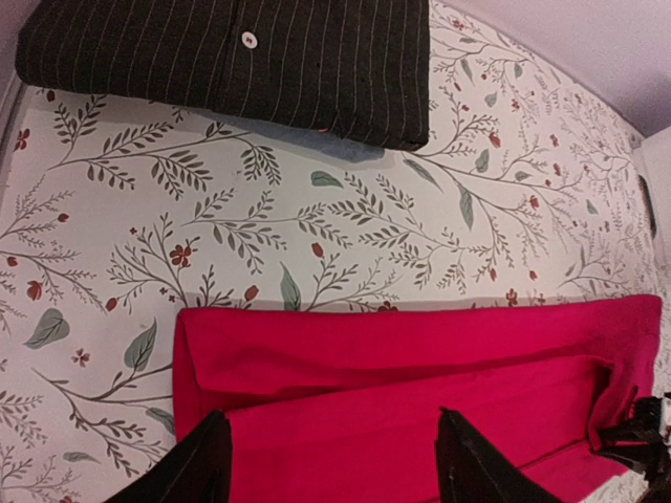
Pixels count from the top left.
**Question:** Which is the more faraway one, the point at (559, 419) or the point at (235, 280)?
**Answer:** point at (559, 419)

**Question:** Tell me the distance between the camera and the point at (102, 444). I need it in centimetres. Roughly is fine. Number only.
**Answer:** 16

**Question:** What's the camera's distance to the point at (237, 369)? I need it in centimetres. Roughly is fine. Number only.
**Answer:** 18

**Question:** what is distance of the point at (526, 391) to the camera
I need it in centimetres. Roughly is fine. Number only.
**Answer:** 27

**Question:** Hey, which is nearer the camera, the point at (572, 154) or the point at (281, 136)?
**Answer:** point at (281, 136)

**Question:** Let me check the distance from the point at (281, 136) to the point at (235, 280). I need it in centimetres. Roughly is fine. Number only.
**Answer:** 10

